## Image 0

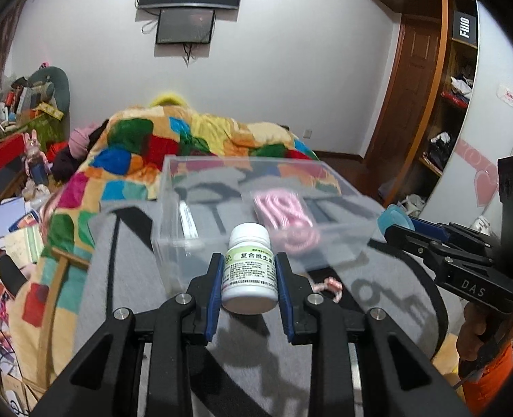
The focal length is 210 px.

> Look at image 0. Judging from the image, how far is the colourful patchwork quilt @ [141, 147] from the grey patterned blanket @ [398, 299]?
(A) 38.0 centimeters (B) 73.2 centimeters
(B)
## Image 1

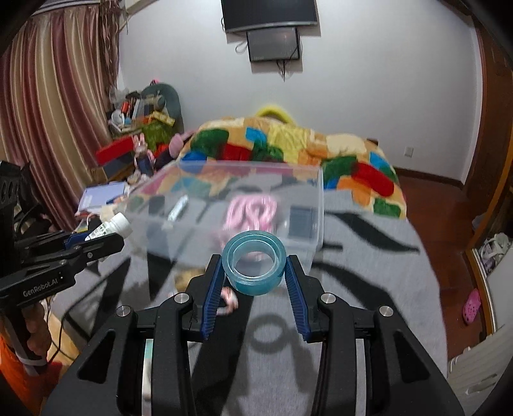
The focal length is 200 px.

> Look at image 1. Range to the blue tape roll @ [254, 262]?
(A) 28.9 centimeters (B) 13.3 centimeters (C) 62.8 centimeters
(B)
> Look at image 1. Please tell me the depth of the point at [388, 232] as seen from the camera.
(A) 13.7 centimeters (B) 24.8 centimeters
(B)
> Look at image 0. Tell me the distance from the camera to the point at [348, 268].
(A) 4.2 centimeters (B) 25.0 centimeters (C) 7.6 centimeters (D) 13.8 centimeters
(B)
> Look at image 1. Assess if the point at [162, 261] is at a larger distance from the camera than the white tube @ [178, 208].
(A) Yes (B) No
(B)
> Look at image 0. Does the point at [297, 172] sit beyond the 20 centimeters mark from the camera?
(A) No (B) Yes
(B)
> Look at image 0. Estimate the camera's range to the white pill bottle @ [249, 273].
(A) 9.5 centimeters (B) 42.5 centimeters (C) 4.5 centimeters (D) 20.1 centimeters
(A)
